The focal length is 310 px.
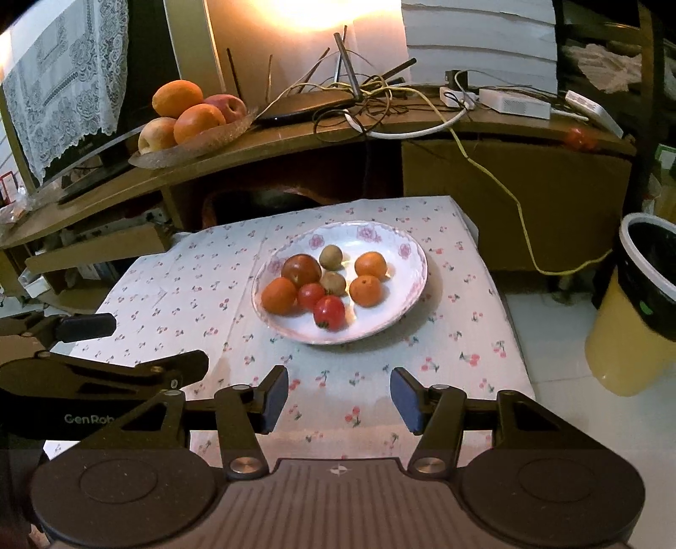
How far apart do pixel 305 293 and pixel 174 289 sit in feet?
0.754

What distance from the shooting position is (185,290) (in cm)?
40.1

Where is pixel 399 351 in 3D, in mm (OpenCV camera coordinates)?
(53, 48, 273)

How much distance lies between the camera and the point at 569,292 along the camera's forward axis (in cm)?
61.5

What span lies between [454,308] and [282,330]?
0.546 feet

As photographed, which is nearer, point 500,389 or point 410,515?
point 410,515

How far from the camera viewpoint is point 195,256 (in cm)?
46.1

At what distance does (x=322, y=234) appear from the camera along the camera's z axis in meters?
0.380

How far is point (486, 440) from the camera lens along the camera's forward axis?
0.196 meters

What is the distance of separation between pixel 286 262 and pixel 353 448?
0.196 metres

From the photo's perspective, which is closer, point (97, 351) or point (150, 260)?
point (97, 351)

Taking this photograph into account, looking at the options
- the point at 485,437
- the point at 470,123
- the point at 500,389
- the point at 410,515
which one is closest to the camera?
the point at 410,515

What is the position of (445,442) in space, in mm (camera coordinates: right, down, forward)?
(24, 34, 64)

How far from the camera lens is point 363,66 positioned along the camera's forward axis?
61.8 centimetres

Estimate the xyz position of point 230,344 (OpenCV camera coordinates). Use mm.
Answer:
(-117, 50, 316)

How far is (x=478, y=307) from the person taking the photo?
287mm

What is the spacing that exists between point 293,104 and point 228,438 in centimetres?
60.2

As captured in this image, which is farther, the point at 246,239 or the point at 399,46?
the point at 399,46

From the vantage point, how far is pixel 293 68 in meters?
0.640

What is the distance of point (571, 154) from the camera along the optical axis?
1.175 feet

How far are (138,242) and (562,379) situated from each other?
85.2cm

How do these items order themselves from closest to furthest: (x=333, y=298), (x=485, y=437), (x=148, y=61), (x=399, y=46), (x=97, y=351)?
1. (x=485, y=437)
2. (x=333, y=298)
3. (x=97, y=351)
4. (x=148, y=61)
5. (x=399, y=46)

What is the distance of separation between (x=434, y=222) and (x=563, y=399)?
0.416 meters
